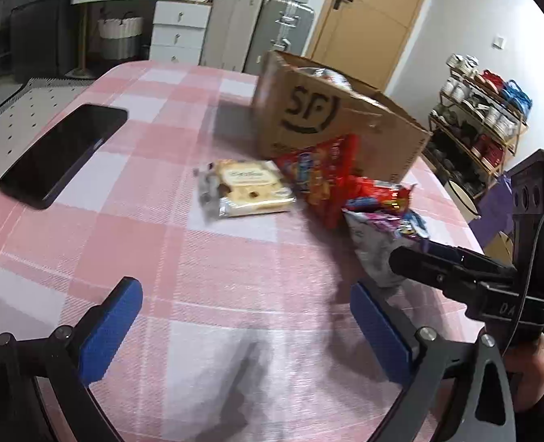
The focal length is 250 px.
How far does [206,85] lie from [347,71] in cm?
216.7

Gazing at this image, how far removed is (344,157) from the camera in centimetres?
20.8

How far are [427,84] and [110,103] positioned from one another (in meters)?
2.429

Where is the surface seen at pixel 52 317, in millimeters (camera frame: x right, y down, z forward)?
(-133, 63, 101)

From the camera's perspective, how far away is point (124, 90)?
299 mm

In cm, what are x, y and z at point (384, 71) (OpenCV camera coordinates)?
(118.6, -147.5, 200.1)

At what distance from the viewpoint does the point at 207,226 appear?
19.1cm

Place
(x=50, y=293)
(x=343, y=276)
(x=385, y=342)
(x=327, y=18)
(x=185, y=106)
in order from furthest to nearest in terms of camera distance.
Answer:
(x=327, y=18) → (x=185, y=106) → (x=343, y=276) → (x=50, y=293) → (x=385, y=342)

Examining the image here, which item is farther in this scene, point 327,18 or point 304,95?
point 327,18

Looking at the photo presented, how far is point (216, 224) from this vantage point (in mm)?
195

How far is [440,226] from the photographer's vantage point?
0.326 metres

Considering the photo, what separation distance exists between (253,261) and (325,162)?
109 mm

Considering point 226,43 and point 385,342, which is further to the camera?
point 226,43

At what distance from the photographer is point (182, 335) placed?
132 millimetres

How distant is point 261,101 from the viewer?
0.284 m

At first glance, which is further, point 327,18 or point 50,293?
point 327,18

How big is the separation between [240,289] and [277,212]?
85 mm

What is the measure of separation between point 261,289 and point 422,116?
234.6 centimetres

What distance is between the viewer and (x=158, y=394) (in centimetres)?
10.3

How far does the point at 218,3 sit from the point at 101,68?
3.069ft

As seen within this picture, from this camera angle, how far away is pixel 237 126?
30.9 centimetres

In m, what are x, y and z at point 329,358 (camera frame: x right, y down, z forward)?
(0.042, 0.095, 0.151)

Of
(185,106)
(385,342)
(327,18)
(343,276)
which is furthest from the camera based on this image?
(327,18)
